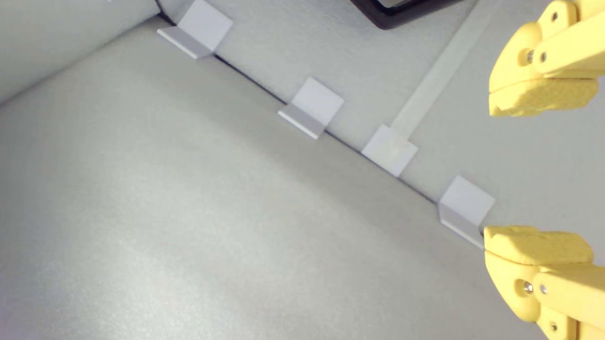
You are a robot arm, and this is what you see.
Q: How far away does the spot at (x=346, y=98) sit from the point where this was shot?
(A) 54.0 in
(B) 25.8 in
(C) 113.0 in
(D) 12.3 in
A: B
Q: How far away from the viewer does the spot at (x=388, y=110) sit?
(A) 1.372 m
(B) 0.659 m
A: B
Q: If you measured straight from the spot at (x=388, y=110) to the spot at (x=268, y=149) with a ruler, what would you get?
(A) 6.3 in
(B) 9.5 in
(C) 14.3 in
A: B
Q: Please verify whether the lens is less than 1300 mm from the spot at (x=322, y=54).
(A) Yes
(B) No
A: A
